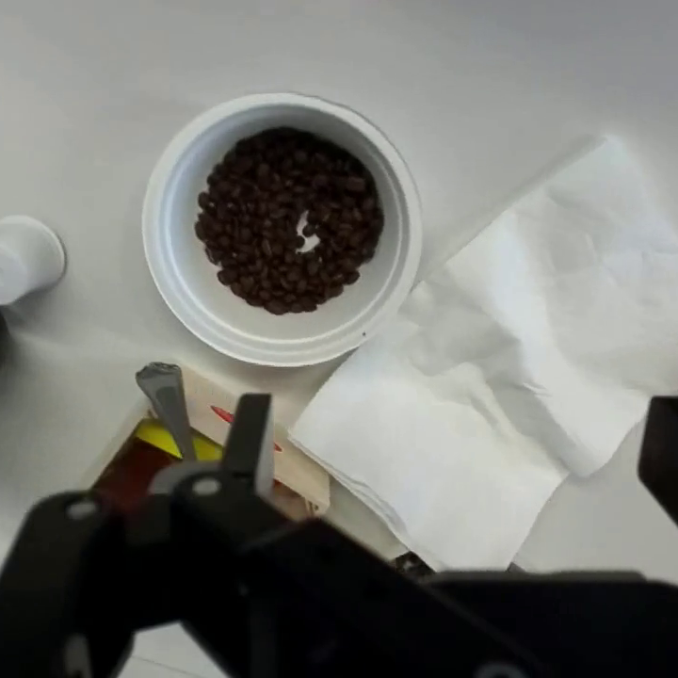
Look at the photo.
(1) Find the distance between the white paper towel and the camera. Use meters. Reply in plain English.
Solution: Close to 0.452 m.
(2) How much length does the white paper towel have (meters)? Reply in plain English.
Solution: Best guess, 0.258 m.
